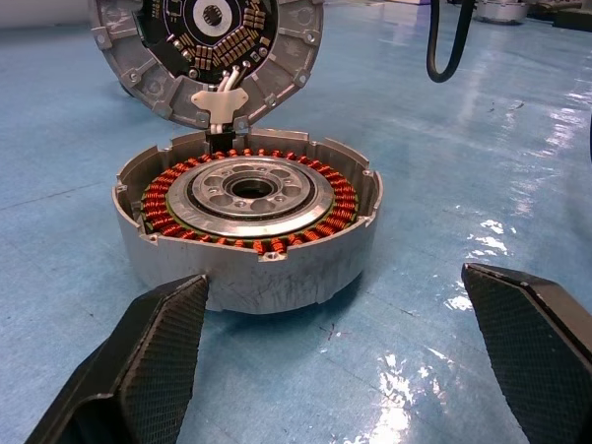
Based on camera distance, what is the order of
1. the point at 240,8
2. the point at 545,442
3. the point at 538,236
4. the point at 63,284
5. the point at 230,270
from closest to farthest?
the point at 545,442, the point at 230,270, the point at 63,284, the point at 240,8, the point at 538,236

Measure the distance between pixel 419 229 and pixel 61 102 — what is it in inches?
9.18

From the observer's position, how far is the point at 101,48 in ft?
0.465

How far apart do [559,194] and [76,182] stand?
245 millimetres

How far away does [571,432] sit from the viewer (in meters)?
0.063

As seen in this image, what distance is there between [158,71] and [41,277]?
3.41 inches

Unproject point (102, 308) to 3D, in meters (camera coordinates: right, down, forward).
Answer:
(-0.061, 0.028, 0.122)

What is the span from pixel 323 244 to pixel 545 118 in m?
0.287

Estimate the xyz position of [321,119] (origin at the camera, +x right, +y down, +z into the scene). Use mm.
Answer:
(17, -68, 258)

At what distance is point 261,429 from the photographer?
0.311 feet

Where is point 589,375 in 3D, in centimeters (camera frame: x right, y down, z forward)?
(4.6, 2.4, 5.9)

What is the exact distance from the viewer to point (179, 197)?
5.13 inches

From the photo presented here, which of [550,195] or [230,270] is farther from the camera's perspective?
[550,195]

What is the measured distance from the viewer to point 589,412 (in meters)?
0.060

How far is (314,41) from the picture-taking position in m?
0.158

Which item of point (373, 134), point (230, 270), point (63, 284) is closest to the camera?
point (230, 270)

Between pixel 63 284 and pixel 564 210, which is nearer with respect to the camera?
pixel 63 284

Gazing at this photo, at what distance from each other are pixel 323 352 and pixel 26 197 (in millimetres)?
143

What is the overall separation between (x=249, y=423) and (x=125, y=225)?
6.4cm

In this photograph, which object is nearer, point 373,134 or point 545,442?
point 545,442

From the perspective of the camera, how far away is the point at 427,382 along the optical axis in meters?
0.110

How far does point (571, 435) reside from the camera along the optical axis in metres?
0.063

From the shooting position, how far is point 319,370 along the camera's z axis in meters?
0.110
